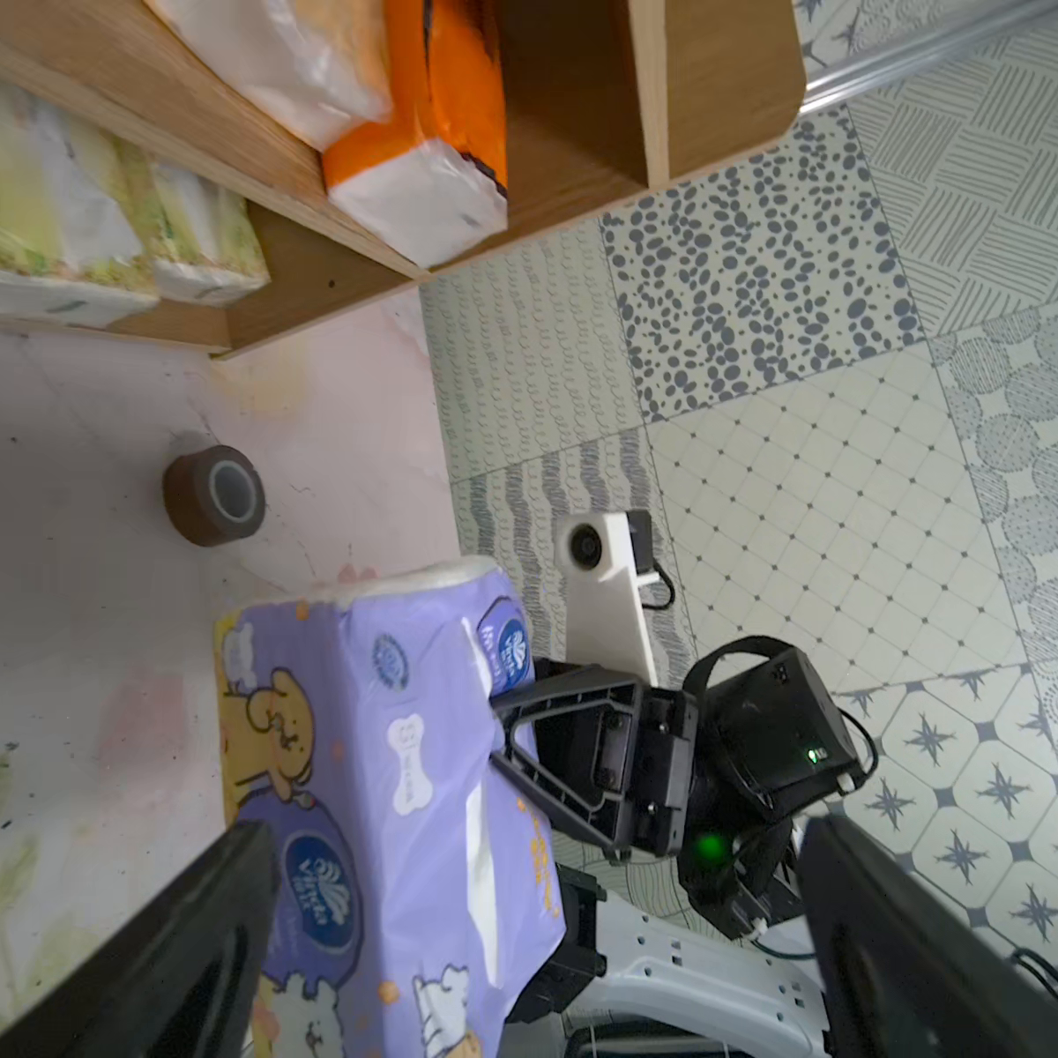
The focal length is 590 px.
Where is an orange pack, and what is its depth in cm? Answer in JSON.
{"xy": [418, 170], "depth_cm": 26.1}
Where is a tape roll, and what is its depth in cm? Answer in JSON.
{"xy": [212, 487], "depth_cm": 36.0}
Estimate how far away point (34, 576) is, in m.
0.278
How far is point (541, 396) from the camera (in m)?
0.842
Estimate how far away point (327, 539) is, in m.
0.503
